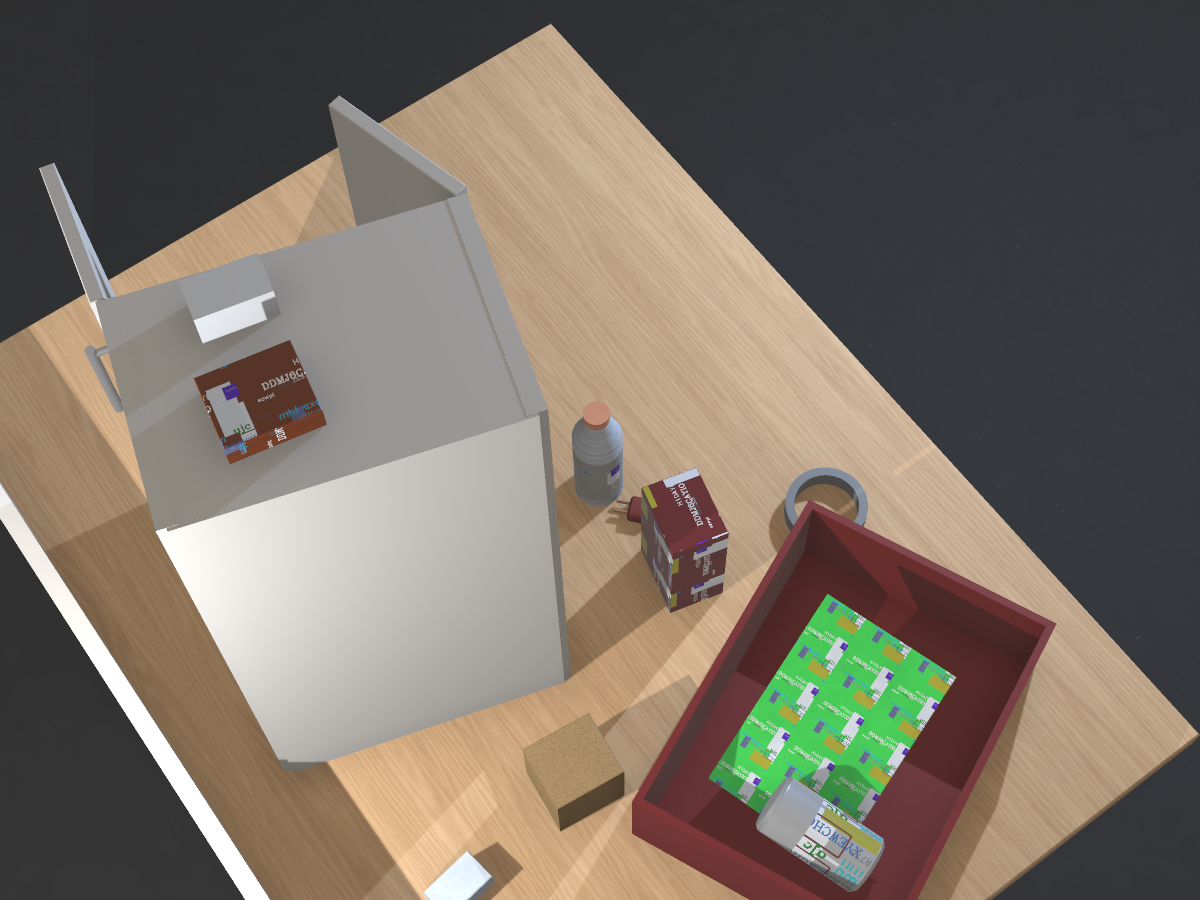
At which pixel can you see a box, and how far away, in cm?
(574, 771), 203.0 cm

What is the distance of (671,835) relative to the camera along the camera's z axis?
2005mm

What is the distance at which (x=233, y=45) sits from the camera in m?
3.618

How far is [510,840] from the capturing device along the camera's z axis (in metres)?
2.085

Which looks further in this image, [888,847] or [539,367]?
[539,367]

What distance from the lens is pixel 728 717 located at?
2142 millimetres

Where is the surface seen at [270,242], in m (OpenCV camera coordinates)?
(-0.422, -0.266, 2.443)

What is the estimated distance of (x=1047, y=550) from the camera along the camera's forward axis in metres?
3.119

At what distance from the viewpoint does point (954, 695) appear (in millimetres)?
2149

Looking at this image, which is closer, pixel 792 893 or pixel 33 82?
pixel 792 893

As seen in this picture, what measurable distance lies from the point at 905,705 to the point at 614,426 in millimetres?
446

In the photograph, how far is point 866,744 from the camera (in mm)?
2030

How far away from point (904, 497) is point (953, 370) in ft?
3.465

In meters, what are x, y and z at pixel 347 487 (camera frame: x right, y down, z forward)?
(-0.210, 0.031, 1.587)

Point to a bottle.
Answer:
(597, 456)

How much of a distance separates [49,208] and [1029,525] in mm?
1821

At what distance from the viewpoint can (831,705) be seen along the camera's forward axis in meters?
2.045

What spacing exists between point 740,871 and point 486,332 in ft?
2.244

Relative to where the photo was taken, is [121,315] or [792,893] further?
[792,893]
